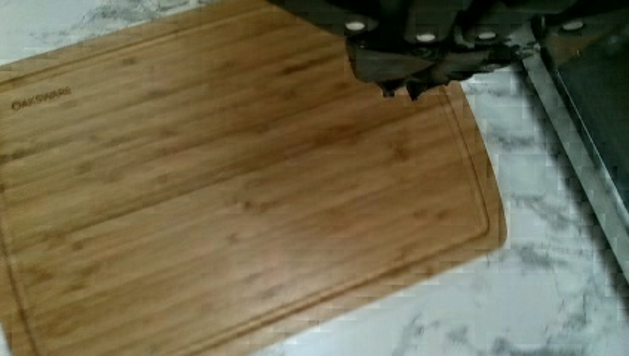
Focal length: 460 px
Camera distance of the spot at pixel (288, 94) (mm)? 412 millimetres
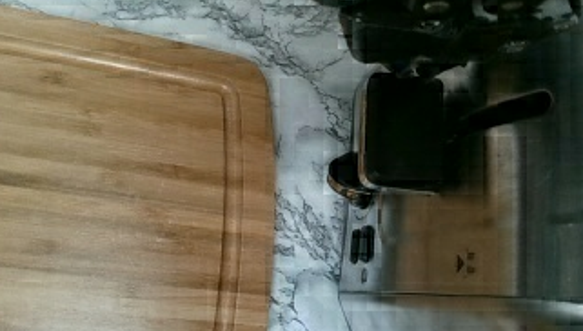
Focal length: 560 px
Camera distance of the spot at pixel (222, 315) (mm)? 273 millimetres
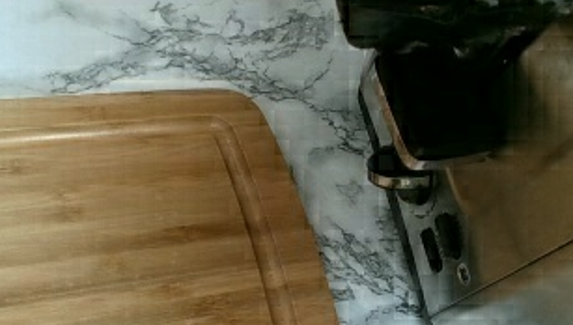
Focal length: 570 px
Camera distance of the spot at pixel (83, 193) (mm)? 232 millimetres
